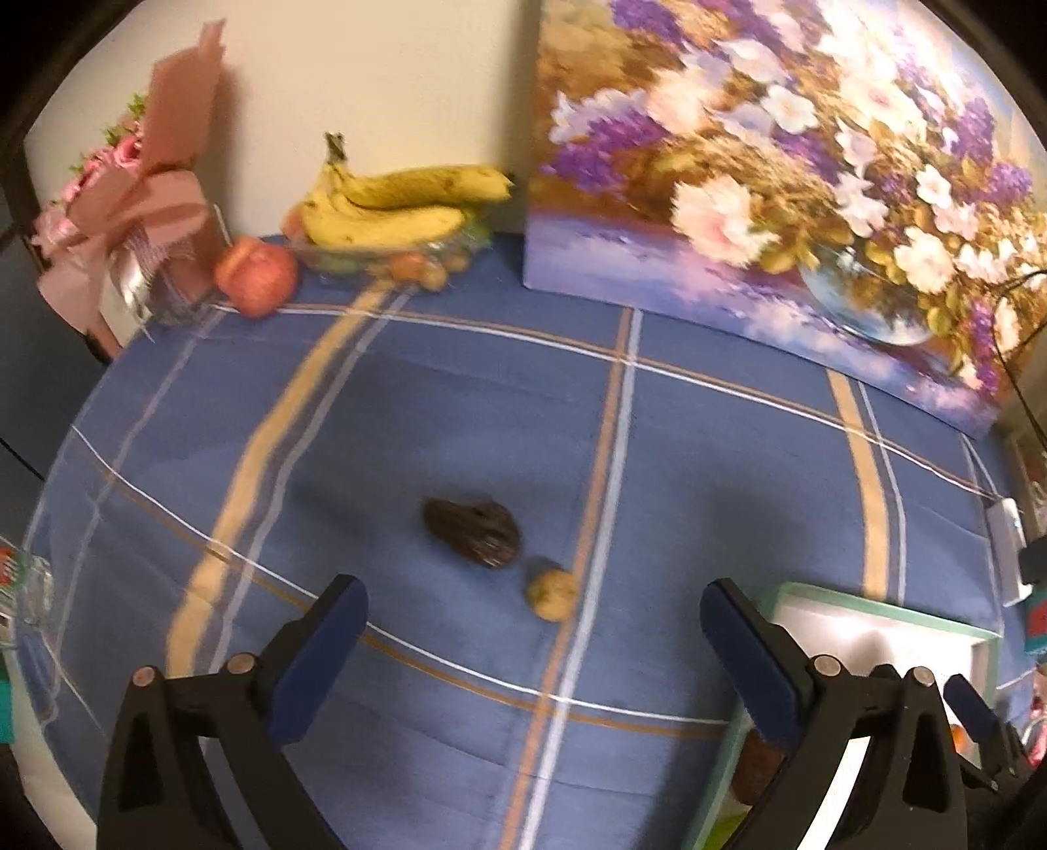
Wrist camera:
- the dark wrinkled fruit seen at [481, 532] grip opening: 1.0 inches
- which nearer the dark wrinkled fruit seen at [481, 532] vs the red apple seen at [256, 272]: The dark wrinkled fruit
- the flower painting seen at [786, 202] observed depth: 8.2 inches
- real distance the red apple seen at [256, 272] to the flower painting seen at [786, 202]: 17.8 inches
